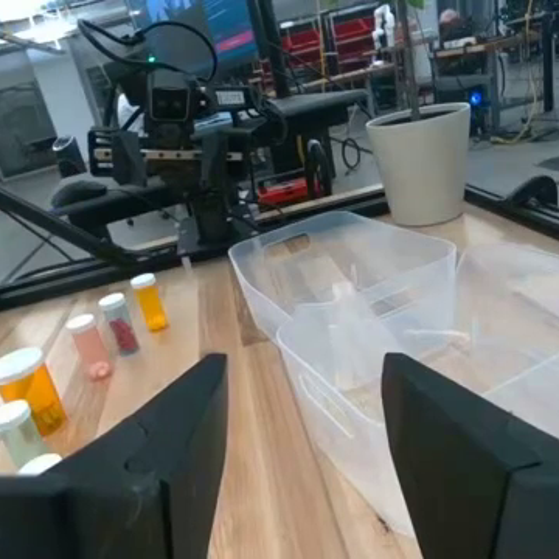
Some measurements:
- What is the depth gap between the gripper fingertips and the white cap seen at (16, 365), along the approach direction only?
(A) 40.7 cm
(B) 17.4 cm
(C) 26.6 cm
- (C) 26.6 cm
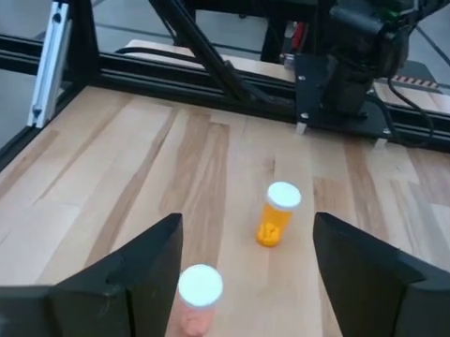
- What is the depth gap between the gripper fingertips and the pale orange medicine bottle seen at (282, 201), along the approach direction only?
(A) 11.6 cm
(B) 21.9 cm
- (A) 11.6 cm
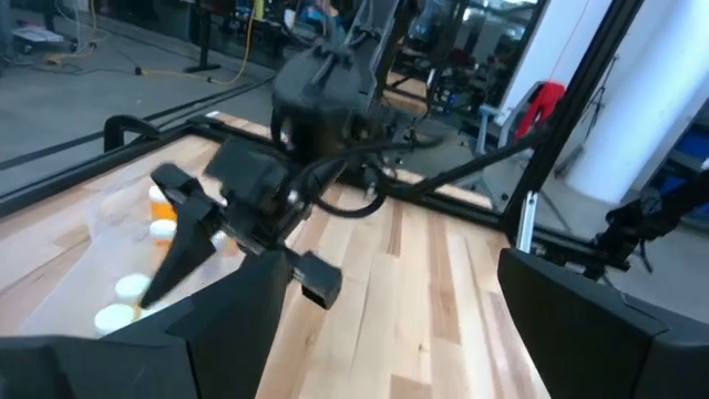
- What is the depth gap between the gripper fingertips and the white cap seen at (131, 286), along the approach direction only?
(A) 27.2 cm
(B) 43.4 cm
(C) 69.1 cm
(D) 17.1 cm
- (D) 17.1 cm
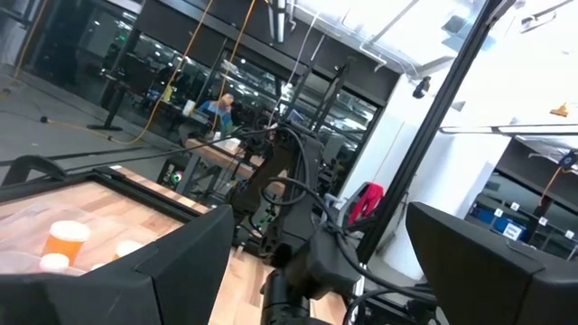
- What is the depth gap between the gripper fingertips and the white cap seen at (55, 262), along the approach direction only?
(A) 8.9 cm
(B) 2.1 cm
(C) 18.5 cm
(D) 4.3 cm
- (C) 18.5 cm
